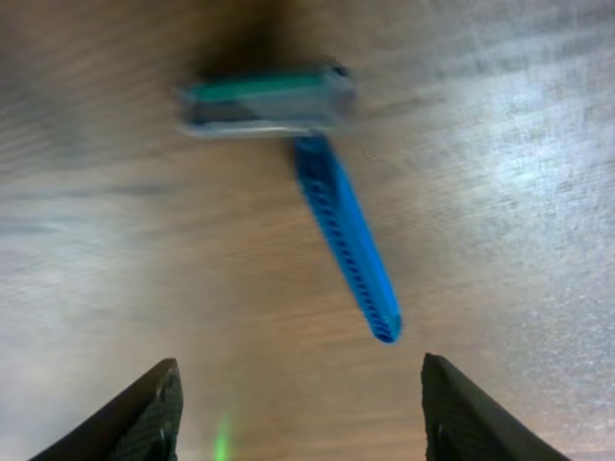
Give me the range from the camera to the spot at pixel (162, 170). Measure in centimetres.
12 cm

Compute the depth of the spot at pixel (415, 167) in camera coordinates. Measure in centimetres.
11 cm

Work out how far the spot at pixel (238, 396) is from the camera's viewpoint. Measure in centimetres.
23 cm

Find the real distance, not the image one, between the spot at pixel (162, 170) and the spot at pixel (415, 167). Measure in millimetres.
71 mm

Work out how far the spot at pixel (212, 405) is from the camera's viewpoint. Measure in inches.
9 in

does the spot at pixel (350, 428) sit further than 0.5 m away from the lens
no

